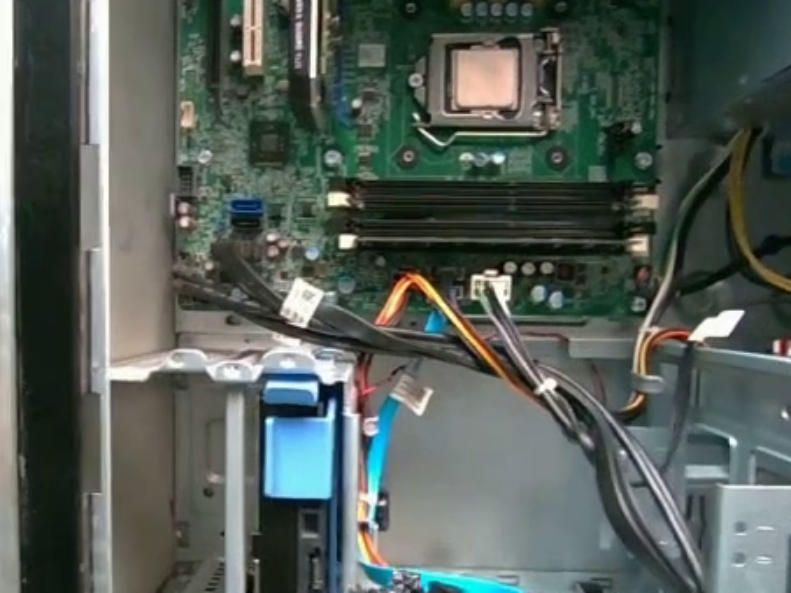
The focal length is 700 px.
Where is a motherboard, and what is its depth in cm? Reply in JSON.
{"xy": [420, 93], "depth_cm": 34.9}
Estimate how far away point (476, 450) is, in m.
0.38
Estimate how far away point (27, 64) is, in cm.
20.3
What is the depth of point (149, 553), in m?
0.33
